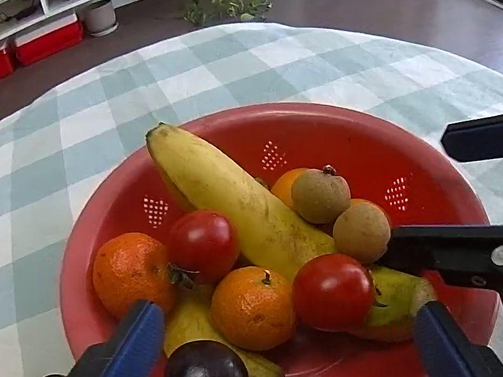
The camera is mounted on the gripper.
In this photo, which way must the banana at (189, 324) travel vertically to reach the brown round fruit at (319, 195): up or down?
up
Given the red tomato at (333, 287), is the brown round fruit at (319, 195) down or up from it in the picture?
up
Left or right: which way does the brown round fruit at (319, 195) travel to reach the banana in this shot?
left
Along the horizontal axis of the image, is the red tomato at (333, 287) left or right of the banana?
right
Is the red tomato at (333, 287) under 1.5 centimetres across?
nope
